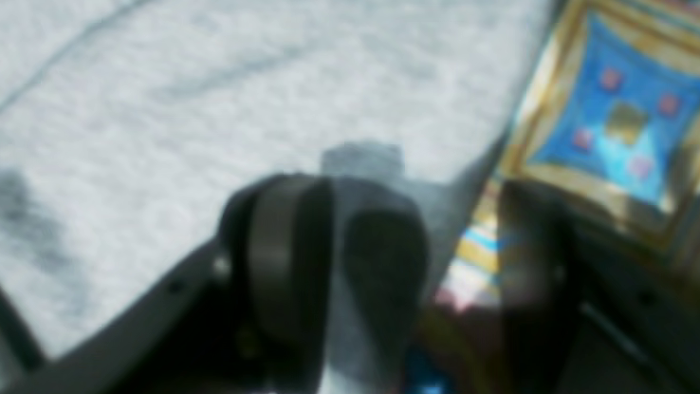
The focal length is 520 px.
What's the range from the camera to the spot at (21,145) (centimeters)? about 13.7 cm
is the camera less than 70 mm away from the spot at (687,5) nope
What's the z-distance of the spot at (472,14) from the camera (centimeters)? about 10.9 cm
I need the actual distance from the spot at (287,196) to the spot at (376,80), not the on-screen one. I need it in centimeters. about 4.1 cm
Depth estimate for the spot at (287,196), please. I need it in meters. about 0.088 m
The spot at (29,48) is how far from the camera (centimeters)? about 13.8 cm
